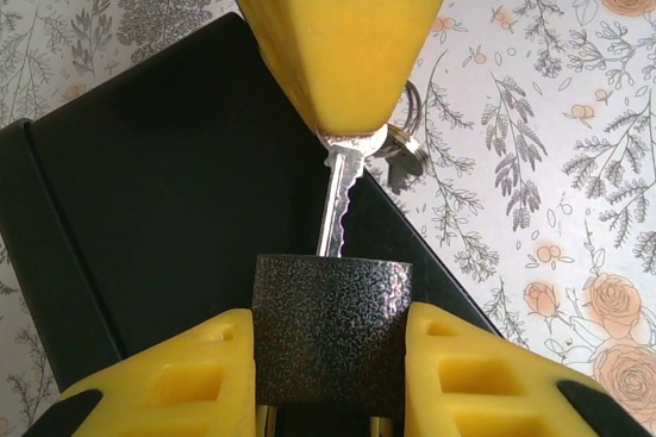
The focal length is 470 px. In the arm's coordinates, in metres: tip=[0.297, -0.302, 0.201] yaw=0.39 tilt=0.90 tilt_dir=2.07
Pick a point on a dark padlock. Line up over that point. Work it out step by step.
Dark padlock: pixel (333, 330)
Going straight down, the gripper lands at: (328, 333)
Error right in the picture: about 0.002 m
Error up in the picture: about -0.001 m
Picture right, in the arm's axes = (cos(yaw), sin(yaw)) = (cos(0.39), sin(0.39)) = (0.925, 0.380)
Picture up, in the arm's axes = (-sin(yaw), cos(yaw)) = (-0.380, 0.925)
Move = error right * picture right + error up * picture up = 0.002 * (0.925, 0.380) + (-0.001) * (-0.380, 0.925) = (0.002, 0.000) m
New position = tip + move = (0.297, -0.302) + (0.002, 0.000) = (0.299, -0.302) m
Distance to move = sqrt(0.002^2 + 0.000^2) = 0.002 m
Lined up before the move (within 0.02 m)? 0.002 < 0.02, so yes
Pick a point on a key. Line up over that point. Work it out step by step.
Key: pixel (337, 206)
Going straight down, the gripper lands at: (328, 333)
Error right in the picture: about 0.003 m
Error up in the picture: about 0.026 m
Picture right, in the arm's axes = (cos(yaw), sin(yaw)) = (cos(0.39), sin(0.39)) = (0.925, 0.380)
Picture up, in the arm's axes = (-sin(yaw), cos(yaw)) = (-0.380, 0.925)
Move = error right * picture right + error up * picture up = 0.003 * (0.925, 0.380) + 0.026 * (-0.380, 0.925) = (-0.007, 0.025) m
New position = tip + move = (0.297, -0.302) + (-0.007, 0.025) = (0.290, -0.277) m
Distance to move = sqrt((-0.007)^2 + 0.025^2) = 0.026 m
Lined up before the move (within 0.02 m)? 0.026 >= 0.02, so no
